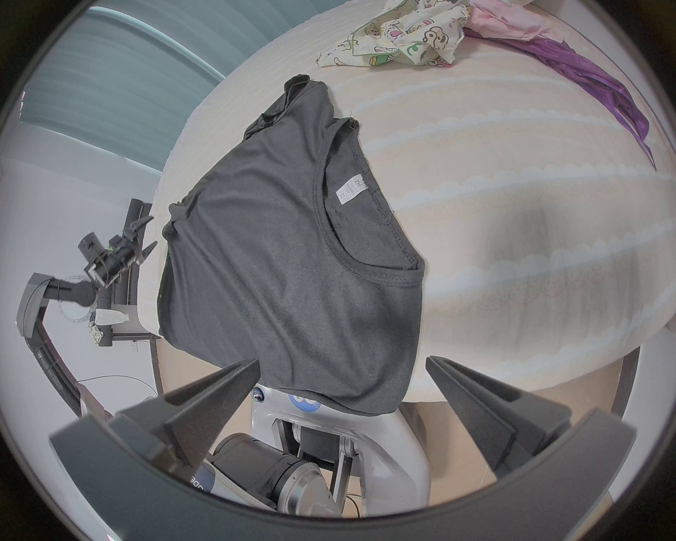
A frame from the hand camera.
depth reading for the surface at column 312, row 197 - 7.5 inches
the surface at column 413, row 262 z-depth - 5.4 inches
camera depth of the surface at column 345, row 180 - 7.0 inches
